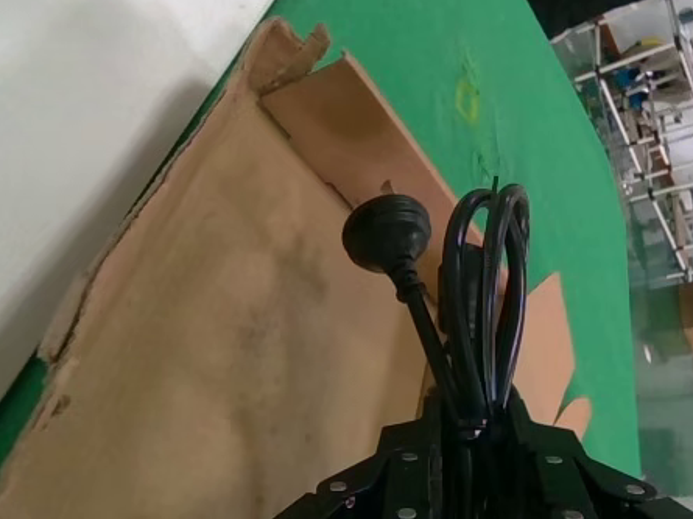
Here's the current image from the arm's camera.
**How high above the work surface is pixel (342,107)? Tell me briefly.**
It's 1.8 inches up.

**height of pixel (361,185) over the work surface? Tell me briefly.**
Its height is 1.0 inches.

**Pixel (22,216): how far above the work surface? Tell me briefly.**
Its height is 0.0 inches.

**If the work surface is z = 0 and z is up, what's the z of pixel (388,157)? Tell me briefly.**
Its height is 1.9 inches.

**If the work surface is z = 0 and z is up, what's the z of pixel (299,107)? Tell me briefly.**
Its height is 1.1 inches.

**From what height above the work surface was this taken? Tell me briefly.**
The camera is at 8.0 inches.

